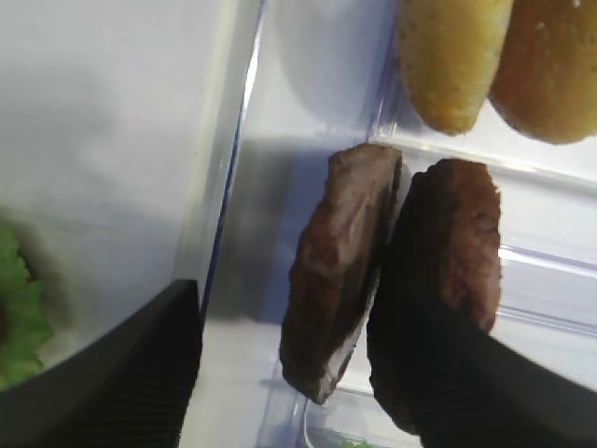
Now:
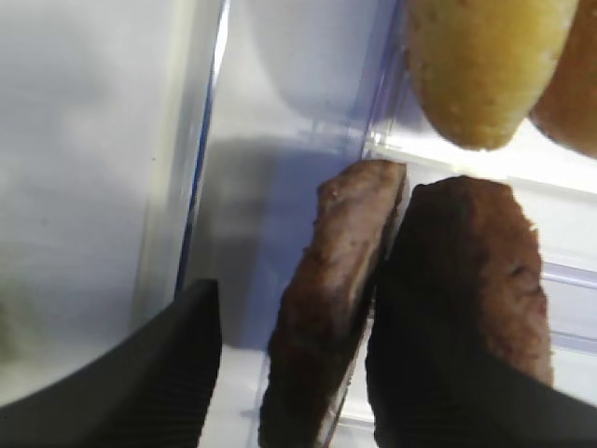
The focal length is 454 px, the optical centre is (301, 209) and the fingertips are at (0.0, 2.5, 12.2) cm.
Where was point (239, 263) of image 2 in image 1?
[261, 249]
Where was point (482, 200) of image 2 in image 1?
[461, 170]
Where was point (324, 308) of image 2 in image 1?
[331, 240]
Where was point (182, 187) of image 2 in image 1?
[216, 185]
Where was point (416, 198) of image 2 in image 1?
[414, 183]
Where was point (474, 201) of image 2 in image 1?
[453, 170]
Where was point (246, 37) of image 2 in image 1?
[276, 57]
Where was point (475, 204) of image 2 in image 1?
[454, 172]
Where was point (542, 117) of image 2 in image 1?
[506, 110]
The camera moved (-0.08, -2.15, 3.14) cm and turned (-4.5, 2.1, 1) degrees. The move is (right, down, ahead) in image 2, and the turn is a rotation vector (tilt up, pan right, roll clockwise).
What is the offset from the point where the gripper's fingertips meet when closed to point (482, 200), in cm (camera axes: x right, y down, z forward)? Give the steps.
Same point in image 1: (461, 170)
Lens distortion: small
Without the rotation = (461, 170) rotated by (4.5, -2.1, -1) degrees = (443, 132)
Disparity in y = 132 - 200 = -68 px
Pixels from centre = 132 - 209 = -77 px
Depth = (focal length · move down - pixels from centre · move ahead) / disparity = (454 · (-2.15) - (-77) · 3.14) / (-68) = (-976.1 - (-241.78)) / (-68) = -734.32 / (-68) = 10.8 cm
Right of the camera = (x - centre x) · depth / focal length = (482 - 301) · 10.8 / 454 = 4.3 cm
Down from the camera = (y - centre y) · depth / focal length = (200 - 209) · 10.8 / 454 = -0.2 cm
Offset = (right, down, depth) - fingertips = (4.3, -0.2, 10.8) - (0.0, 2.5, 12.2) = (4.3, -2.7, -1.4) cm
If I closed now, would that point be between the fingertips? no
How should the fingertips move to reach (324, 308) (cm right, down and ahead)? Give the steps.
Same point in image 1: (331, 240)
Lens distortion: small
Without the rotation = (331, 240) rotated by (4.5, -2.1, -1) degrees = (314, 204)
Disparity in y = 204 - 308 = -104 px
Pixels from centre = 204 - 209 = -5 px
Depth = (focal length · move down - pixels from centre · move ahead) / disparity = (454 · (-2.15) - (-5) · 3.14) / (-104) = (-976.1 - (-15.7)) / (-104) = -960.4 / (-104) = 9.2 cm
Right of the camera = (x - centre x) · depth / focal length = (324 - 301) · 9.2 / 454 = 0.5 cm
Down from the camera = (y - centre y) · depth / focal length = (308 - 209) · 9.2 / 454 = 2.0 cm
Offset = (right, down, depth) - fingertips = (0.5, 2.0, 9.2) - (0.0, 2.5, 12.2) = (0.5, -0.5, -3.0) cm
If I closed now, would that point be between the fingertips? maybe
